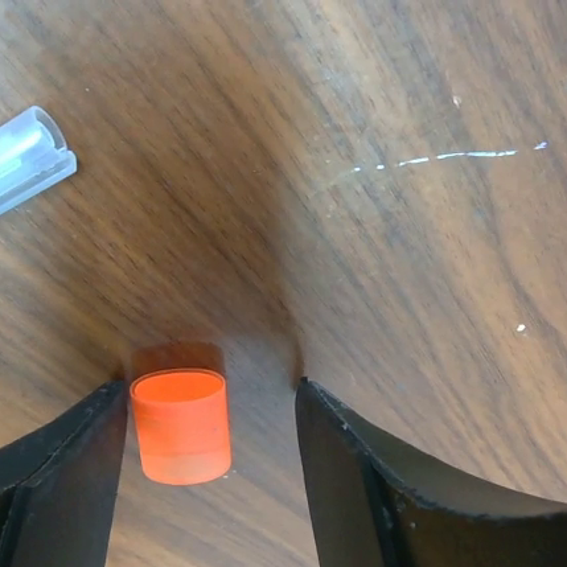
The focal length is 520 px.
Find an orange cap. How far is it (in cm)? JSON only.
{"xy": [181, 416], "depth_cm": 13.7}
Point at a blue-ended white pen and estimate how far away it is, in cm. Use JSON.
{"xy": [16, 161], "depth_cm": 10.5}
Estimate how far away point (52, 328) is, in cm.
13.7
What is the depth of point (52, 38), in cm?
10.1
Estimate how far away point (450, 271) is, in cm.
13.6
